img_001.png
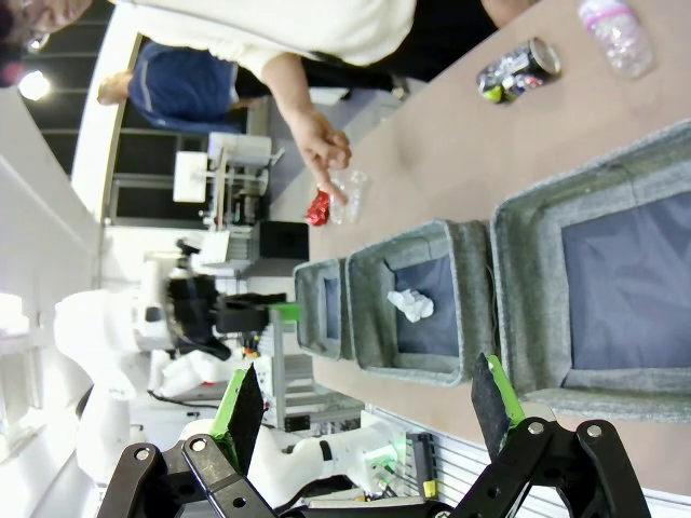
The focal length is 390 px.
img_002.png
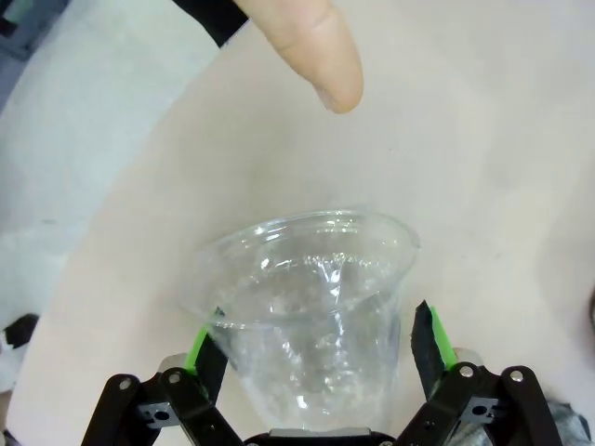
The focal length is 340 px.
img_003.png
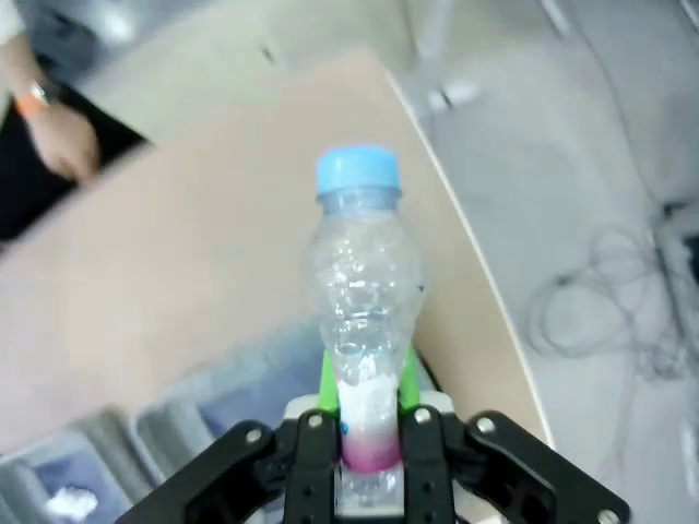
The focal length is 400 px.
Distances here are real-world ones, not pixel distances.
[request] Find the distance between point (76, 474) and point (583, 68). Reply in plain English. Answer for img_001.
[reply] It comes to 4.53m.
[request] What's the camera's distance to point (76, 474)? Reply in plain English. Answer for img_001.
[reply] It's about 2.91m away.
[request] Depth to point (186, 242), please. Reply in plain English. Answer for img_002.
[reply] The depth is 0.17m.
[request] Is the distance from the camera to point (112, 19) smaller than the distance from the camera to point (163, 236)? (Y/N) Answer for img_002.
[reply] N
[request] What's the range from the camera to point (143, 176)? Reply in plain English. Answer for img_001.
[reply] About 5.51m from the camera.
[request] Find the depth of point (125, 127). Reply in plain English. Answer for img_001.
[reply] Roughly 5.54m.
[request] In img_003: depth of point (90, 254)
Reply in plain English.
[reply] Depth: 0.43m.
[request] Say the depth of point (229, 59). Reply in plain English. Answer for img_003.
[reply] Somewhere near 1.37m.
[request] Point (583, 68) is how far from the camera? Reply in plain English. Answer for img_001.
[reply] It's roughly 0.36m from the lens.
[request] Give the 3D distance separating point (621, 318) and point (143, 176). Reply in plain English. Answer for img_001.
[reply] Close to 6.37m.
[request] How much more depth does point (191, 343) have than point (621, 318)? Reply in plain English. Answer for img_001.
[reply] About 0.14m further away.
